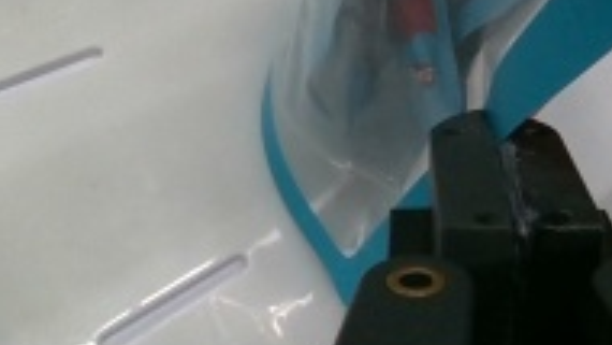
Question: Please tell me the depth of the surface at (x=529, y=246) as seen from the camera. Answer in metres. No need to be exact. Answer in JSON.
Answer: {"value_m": 0.08}

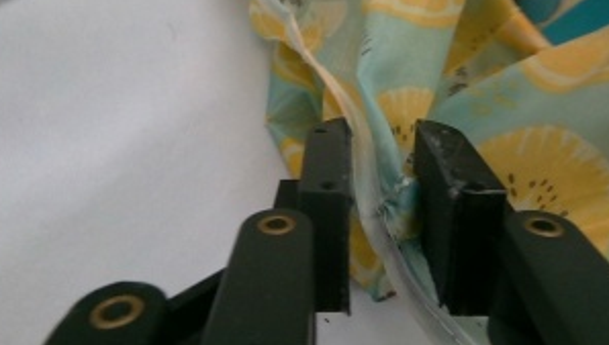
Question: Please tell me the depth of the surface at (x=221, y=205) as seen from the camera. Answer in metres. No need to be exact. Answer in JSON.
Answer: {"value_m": 0.13}

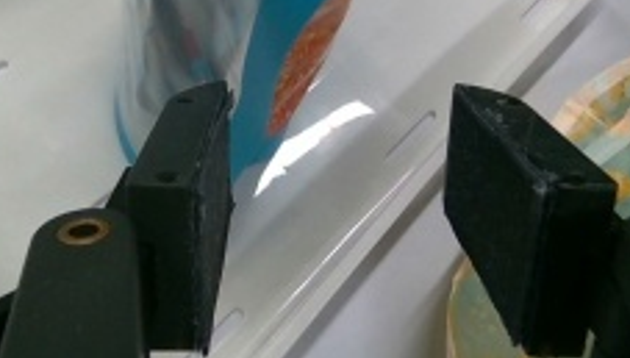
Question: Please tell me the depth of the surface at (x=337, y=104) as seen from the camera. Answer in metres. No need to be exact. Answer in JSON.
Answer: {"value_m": 0.24}

